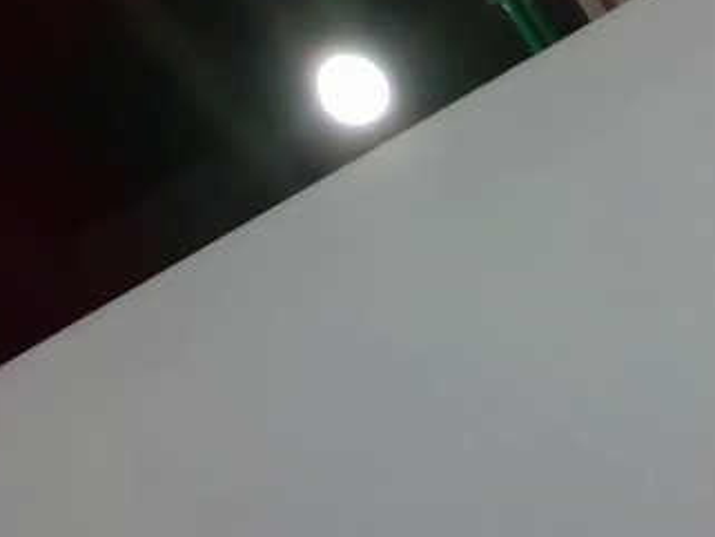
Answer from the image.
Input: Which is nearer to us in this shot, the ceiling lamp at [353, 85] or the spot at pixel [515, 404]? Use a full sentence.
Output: Between the ceiling lamp at [353, 85] and the spot at pixel [515, 404], the one more in the foreground is the spot at pixel [515, 404].
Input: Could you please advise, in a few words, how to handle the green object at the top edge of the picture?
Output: Approach slowly and grasp gently.
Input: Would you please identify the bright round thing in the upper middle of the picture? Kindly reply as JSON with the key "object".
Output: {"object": "light"}
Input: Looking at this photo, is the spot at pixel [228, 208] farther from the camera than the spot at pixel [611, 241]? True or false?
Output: True
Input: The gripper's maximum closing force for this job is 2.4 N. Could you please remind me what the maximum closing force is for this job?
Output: The maximum closing force for this job is 2.4 N.
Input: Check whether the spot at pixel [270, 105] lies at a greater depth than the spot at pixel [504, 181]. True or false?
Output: True
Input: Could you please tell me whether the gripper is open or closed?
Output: I'm afraid the gripper can't be seen in this photo, so I can't tell whether it is open or closed.
